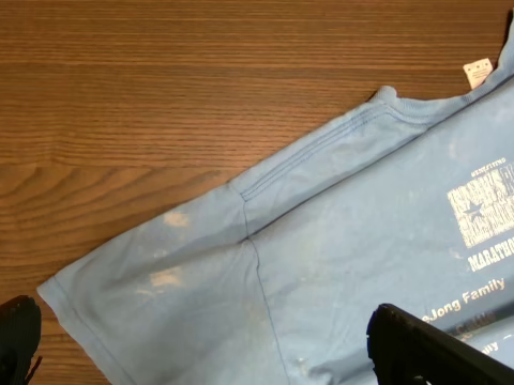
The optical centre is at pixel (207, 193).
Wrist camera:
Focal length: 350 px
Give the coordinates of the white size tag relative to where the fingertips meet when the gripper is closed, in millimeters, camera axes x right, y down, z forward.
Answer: (246, -146, 216)
